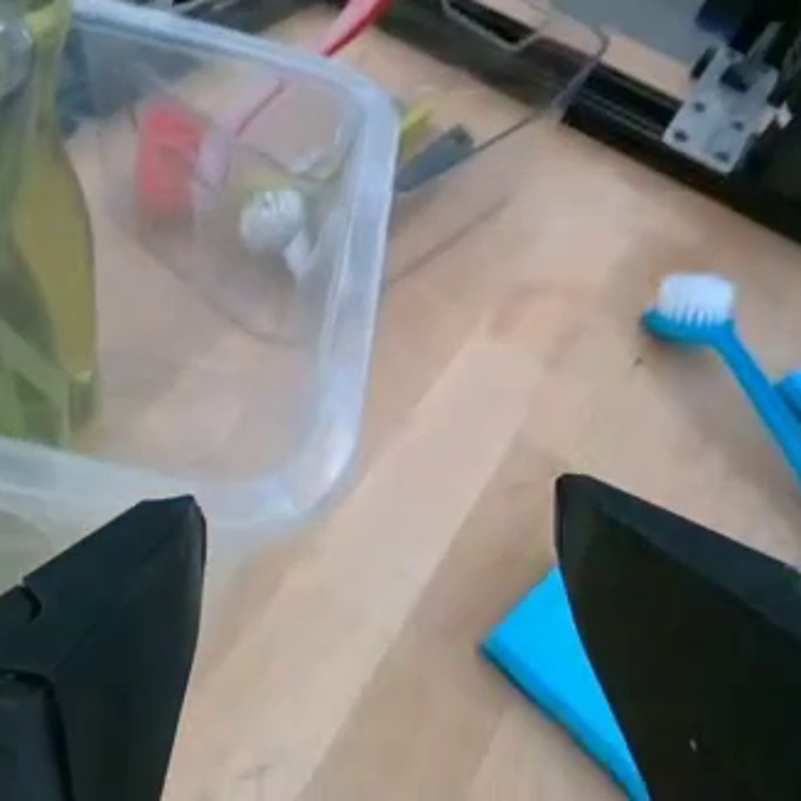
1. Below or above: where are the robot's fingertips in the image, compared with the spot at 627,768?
above
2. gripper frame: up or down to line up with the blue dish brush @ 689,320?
down
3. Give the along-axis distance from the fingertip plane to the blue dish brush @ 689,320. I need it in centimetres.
approx. 30.9 centimetres
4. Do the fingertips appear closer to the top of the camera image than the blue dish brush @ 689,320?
no
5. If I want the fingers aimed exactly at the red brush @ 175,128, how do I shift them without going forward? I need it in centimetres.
left by 5.9 centimetres, up by 3.7 centimetres
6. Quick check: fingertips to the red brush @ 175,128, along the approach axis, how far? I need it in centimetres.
approx. 22.6 centimetres
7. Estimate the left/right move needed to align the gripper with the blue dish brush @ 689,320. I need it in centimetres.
right by 19.6 centimetres
